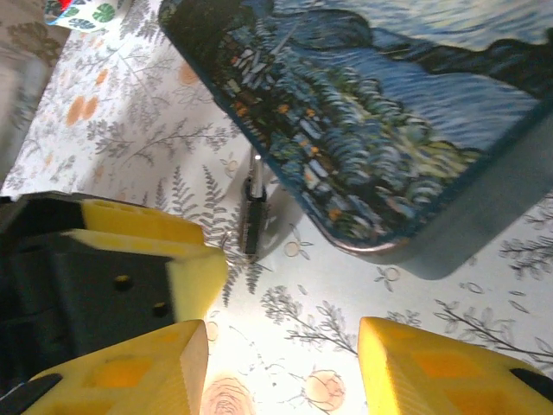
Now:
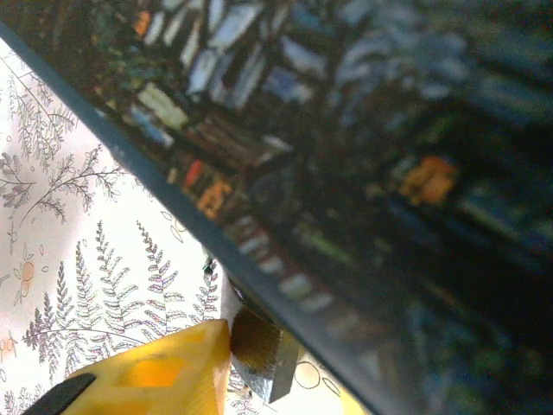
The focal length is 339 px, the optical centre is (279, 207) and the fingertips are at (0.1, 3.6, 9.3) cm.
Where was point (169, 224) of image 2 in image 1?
[224, 167]
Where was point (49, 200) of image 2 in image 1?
[144, 152]
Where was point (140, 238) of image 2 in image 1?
[204, 175]
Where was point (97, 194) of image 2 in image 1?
[179, 148]
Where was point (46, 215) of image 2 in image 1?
[139, 162]
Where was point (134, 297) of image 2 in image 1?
[193, 211]
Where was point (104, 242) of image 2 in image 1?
[179, 179]
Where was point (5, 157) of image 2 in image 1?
[115, 124]
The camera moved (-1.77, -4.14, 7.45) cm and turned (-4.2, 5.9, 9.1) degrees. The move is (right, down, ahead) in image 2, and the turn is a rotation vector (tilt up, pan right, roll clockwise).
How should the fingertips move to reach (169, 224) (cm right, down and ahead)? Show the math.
Same point in image 1: (224, 167)
Lens distortion: small
With the camera's turn undone = (224, 167) rotated by (4.2, -5.9, -9.1) degrees = (179, 153)
Shift in y = 153 - 224 = -71 px
Pixels from centre = 153 - 207 = -54 px
Depth = (focal length · move down - pixels from centre · move ahead) / shift = (339 · (-4.14) - (-54) · 7.45) / (-71) = (-1403.46 - (-402.3)) / (-71) = -1001.16 / (-71) = 14.1 cm
Right of the camera = (x - centre x) · depth / focal length = (169 - 279) · 14.1 / 339 = -4.6 cm
Down from the camera = (y - centre y) · depth / focal length = (224 - 207) · 14.1 / 339 = 0.7 cm
From the fingertips = (right, down, depth) - fingertips = (-4.6, 0.7, 14.1) - (0.1, 3.6, 9.3) = (-4.7, -2.9, 4.8) cm
Between the fingers? no
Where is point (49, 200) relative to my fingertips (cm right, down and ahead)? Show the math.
Same point in image 1: (144, 152)
Lens distortion: small
With the camera's turn undone = (144, 152) rotated by (4.2, -5.9, -9.1) degrees = (90, 149)
Shift in y = 149 - 200 = -51 px
Pixels from centre = 149 - 207 = -58 px
Depth = (focal length · move down - pixels from centre · move ahead) / shift = (339 · (-4.14) - (-58) · 7.45) / (-51) = (-1403.46 - (-432.1)) / (-51) = -971.36 / (-51) = 19.0 cm
Right of the camera ≈ -13.1 cm
Down from the camera ≈ -0.4 cm
From the fingertips = (right, down, depth) - fingertips = (-13.1, -0.4, 19.0) - (0.1, 3.6, 9.3) = (-13.2, -4.0, 9.7) cm
Between the fingers? no
